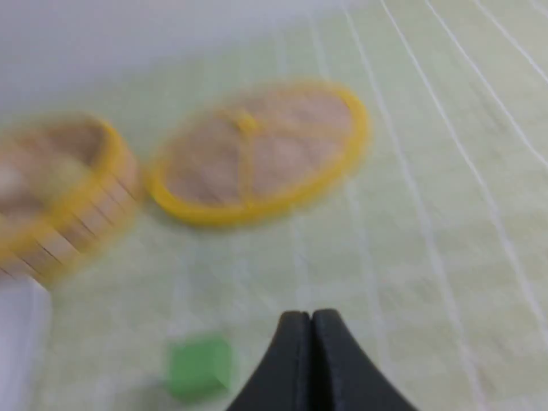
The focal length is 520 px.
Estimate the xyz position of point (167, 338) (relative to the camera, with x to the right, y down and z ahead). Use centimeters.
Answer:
(-7.3, 9.2, 35.7)

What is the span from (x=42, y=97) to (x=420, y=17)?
1.426 ft

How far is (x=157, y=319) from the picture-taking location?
14.54 inches

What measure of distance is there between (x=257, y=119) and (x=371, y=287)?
0.197 meters

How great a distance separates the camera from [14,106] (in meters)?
0.619

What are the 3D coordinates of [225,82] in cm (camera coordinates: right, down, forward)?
(-5.0, -12.7, 53.8)

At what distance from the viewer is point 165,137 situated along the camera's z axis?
508 millimetres

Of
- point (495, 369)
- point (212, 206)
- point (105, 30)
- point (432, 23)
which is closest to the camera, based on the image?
point (495, 369)

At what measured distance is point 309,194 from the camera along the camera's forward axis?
406 mm

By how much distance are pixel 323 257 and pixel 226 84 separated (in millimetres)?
248

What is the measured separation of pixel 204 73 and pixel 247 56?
0.163 ft

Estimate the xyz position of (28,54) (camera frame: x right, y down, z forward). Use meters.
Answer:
(-0.295, -0.182, 0.638)

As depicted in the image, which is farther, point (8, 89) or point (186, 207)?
point (8, 89)

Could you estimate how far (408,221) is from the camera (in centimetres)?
36.9

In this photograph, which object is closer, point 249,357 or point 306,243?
point 249,357

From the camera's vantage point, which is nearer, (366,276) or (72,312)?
(366,276)

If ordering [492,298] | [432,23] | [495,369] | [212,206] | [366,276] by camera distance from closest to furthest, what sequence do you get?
[495,369]
[492,298]
[366,276]
[212,206]
[432,23]

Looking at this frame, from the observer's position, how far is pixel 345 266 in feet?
1.177

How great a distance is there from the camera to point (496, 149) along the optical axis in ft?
1.276

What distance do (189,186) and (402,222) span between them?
18.0 cm

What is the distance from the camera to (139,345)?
360 millimetres

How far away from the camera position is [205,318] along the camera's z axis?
360 millimetres

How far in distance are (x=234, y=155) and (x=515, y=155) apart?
22.2 centimetres
